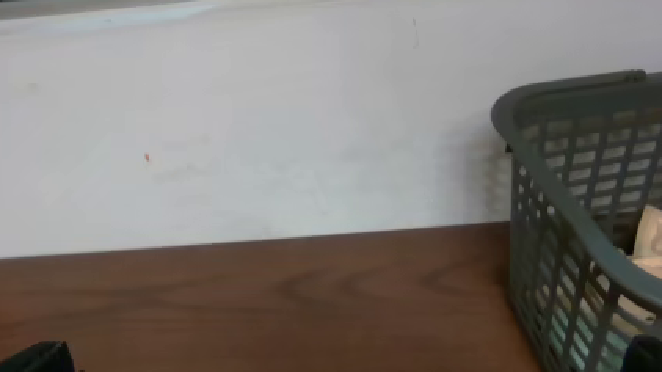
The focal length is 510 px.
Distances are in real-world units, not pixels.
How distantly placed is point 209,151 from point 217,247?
0.562 ft

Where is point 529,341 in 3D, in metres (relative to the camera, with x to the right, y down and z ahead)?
(0.235, 0.184, 0.608)

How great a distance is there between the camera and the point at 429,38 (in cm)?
59.4

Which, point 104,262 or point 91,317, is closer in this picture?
point 91,317

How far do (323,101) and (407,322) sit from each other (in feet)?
0.972

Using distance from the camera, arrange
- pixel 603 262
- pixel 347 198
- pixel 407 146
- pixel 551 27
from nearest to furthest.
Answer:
pixel 603 262 < pixel 551 27 < pixel 407 146 < pixel 347 198

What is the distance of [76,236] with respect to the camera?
0.767m

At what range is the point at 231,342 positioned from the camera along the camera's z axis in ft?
2.091

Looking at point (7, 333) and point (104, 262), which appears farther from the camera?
point (104, 262)

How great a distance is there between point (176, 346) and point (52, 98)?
0.348 m

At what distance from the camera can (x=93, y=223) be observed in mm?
752

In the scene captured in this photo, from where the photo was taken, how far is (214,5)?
56.5cm

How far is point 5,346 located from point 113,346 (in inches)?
5.96

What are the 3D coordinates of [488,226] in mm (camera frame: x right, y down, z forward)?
(234, 61, 768)

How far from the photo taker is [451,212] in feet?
2.485

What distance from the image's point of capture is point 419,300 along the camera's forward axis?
2.192 ft

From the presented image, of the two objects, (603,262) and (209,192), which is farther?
(209,192)

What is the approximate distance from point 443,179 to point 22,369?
2.203 feet

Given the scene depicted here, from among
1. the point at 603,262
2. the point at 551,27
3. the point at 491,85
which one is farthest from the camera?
the point at 491,85

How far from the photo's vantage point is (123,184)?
2.324 feet

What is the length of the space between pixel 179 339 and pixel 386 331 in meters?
0.264

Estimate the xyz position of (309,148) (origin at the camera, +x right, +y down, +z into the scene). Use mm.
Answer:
(-29, -50, 680)

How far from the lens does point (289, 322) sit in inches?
25.80
